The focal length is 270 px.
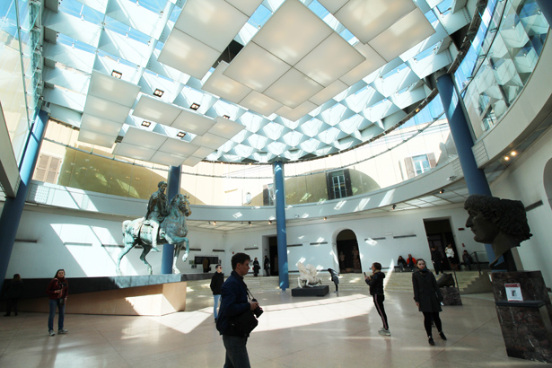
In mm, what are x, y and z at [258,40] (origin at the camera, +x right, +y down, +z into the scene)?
(-460, -3858, 7254)

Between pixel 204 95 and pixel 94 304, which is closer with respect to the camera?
pixel 94 304

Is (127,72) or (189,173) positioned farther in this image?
(189,173)

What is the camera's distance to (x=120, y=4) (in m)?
7.84

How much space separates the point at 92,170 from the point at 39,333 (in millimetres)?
11380

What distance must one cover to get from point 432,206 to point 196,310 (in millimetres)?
14446

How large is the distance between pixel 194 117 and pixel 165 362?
29.7 feet

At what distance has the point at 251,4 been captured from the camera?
658 cm

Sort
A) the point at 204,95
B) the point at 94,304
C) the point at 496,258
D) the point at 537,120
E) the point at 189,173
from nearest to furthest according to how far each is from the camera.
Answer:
the point at 496,258, the point at 537,120, the point at 94,304, the point at 204,95, the point at 189,173

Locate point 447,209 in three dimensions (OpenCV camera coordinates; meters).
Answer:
(10.13, 1.51, 15.90)

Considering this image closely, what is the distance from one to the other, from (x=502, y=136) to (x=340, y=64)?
503cm

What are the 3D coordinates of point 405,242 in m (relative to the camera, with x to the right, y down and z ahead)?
(8.05, 3.66, 16.77)

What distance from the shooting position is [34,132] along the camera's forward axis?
39.5 feet

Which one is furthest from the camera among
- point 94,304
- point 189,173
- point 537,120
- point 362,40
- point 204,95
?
point 189,173

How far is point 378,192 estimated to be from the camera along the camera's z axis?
16.0m

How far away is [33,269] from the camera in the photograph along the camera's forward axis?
13109 millimetres

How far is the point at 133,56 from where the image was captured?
9.47m

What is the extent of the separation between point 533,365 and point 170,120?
11.9m

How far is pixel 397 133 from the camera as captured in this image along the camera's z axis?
1572 centimetres

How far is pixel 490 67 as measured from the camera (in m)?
8.09

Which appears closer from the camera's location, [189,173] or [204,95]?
[204,95]

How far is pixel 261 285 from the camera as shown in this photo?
18.1 metres

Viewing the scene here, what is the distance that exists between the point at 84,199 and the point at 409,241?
1866 cm
